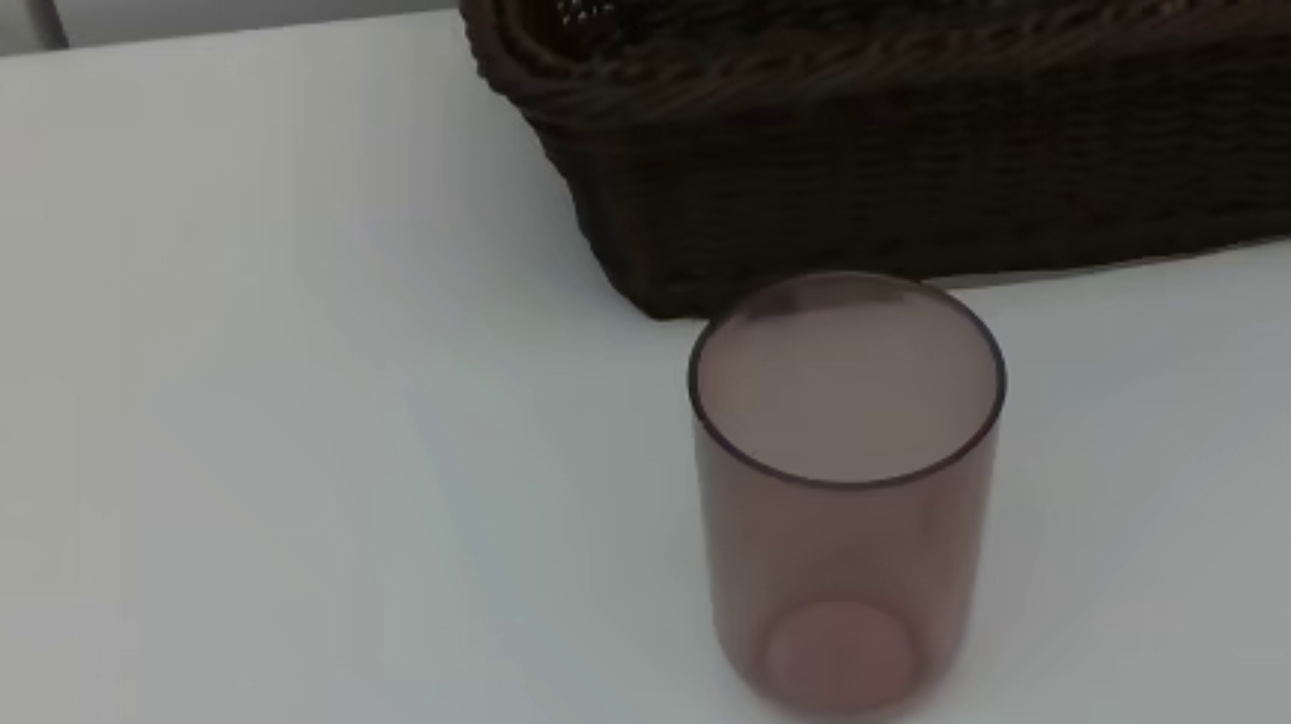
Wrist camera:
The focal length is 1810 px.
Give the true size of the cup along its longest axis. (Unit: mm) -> approx. 109 millimeters
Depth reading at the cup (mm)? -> approx. 430 millimeters
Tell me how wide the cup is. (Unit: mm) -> approx. 63 millimeters
